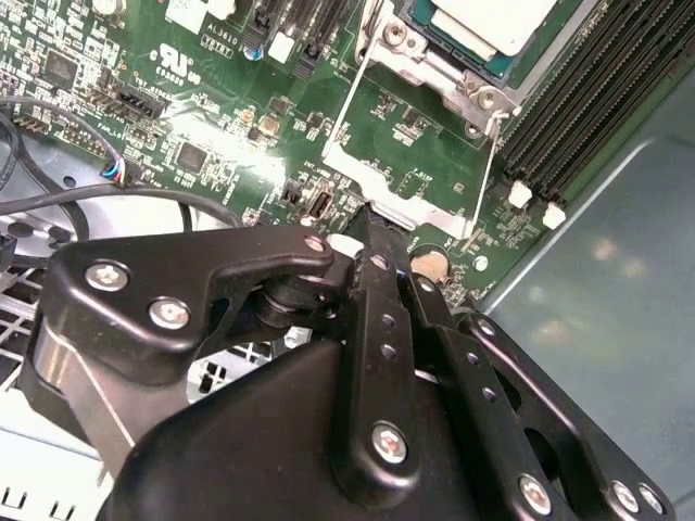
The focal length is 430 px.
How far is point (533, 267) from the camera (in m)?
0.212
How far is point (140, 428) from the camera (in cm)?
6.0
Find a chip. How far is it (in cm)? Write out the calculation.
Pixel: (191, 157)
Endpoints: (179, 151), (203, 163)
Span in the image = √((203 - 179)² + (163 - 151)²) = 27 px
Physical span ≈ 1.1 cm
Distance = focal length · physical span / span in the image = 430 · 1.1 / 27 = 17.5 cm
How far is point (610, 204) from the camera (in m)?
0.186
